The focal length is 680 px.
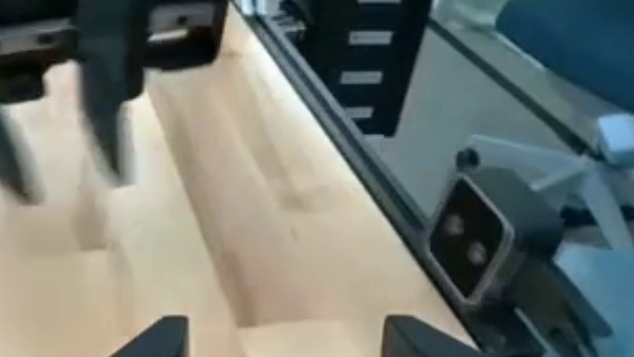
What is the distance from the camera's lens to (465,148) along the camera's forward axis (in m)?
2.132

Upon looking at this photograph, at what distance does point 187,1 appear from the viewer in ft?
0.881

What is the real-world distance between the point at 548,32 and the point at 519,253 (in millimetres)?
1390

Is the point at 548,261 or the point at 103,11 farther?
the point at 548,261

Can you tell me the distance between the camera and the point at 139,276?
281mm

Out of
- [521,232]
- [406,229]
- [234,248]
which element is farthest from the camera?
[406,229]

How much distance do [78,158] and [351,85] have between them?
424 millimetres

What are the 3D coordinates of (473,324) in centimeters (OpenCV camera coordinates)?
(6.4, 6.1, 28.7)

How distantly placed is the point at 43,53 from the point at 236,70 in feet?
0.722

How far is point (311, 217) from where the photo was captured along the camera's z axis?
0.337m

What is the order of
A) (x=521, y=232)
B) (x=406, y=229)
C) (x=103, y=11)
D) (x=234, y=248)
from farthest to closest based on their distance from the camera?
(x=406, y=229) > (x=234, y=248) > (x=521, y=232) > (x=103, y=11)

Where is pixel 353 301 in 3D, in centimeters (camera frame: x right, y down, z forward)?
(1.5, 5.3, 29.2)

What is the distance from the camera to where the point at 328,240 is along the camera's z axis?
324mm

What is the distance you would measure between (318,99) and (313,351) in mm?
217

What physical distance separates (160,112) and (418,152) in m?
1.752

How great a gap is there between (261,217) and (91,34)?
0.415ft

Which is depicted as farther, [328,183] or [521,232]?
[328,183]

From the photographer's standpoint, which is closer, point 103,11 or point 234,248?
point 103,11

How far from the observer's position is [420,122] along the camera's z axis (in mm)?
2262

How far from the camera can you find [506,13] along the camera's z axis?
5.375 feet

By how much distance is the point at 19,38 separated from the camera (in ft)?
0.780

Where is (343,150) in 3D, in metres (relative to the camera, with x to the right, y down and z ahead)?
(0.014, -0.015, 0.393)

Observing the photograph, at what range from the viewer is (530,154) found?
76.40 inches
